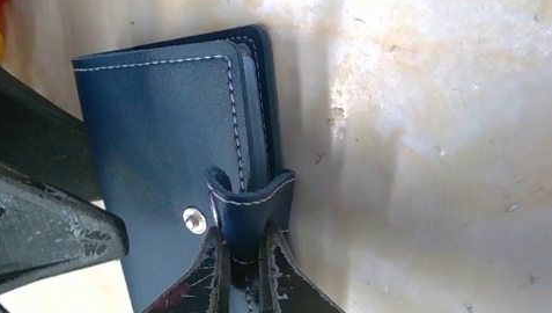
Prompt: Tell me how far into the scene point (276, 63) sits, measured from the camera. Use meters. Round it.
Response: About 0.14 m.

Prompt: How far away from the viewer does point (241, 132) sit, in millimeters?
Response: I'd say 131 mm.

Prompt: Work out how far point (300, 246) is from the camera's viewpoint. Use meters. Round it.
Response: Looks like 0.15 m.

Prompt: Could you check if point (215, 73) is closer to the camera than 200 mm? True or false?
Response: True.

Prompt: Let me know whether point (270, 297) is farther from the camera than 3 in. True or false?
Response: True.

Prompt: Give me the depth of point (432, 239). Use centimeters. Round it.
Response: Approximately 13 cm.

